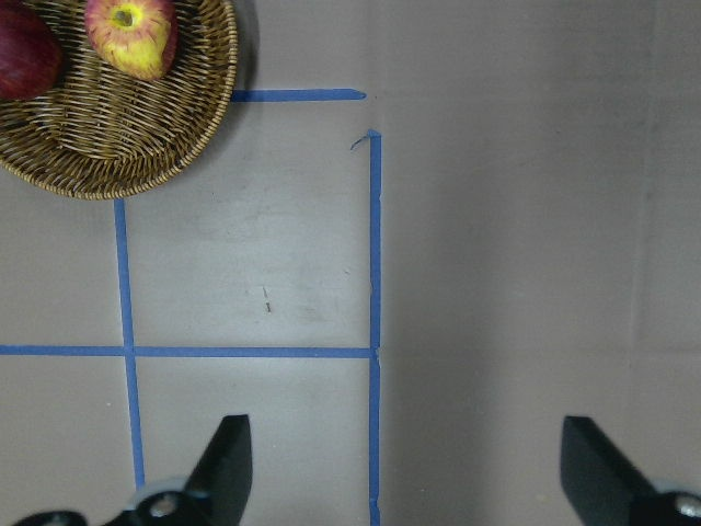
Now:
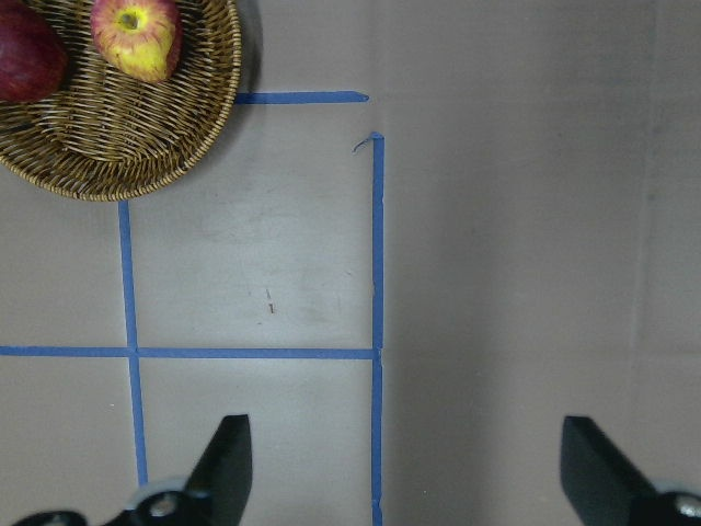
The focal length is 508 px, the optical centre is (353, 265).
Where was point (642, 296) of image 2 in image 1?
[640, 295]
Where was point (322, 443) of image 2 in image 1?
[320, 442]
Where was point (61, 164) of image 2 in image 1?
[56, 162]
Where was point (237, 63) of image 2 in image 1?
[233, 60]
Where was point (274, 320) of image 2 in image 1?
[271, 319]
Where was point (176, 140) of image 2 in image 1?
[172, 138]
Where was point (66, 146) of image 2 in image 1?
[61, 144]
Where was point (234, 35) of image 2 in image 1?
[230, 32]
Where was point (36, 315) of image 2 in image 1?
[32, 314]
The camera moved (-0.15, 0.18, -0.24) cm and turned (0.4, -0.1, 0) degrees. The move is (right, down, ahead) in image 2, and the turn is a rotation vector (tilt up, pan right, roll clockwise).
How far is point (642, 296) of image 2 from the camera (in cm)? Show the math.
Same point in image 1: (640, 295)
Lens distortion: small
With the camera's turn undone = (640, 295) rotated by (-0.4, 0.1, 0) degrees = (641, 299)
Shift in y = 299 − 296 = 3 px, too small to triangulate
Depth ≈ 46.6 cm
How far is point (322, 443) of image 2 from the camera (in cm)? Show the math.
Same point in image 1: (320, 442)
Lens distortion: small
With the camera's turn undone = (320, 442) rotated by (-0.4, 0.1, 0) degrees = (321, 446)
Shift in y = 446 − 443 = 3 px, too small to triangulate
Depth ≈ 49.3 cm
